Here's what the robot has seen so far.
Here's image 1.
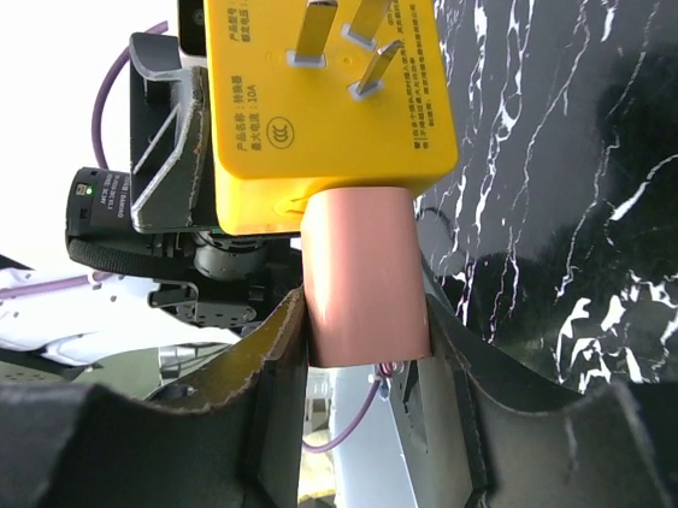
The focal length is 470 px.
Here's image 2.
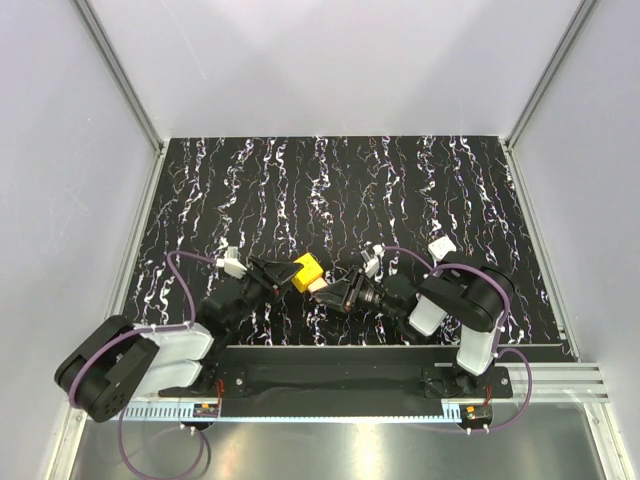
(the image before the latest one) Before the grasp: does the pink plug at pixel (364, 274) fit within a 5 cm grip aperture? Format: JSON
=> {"result": true}
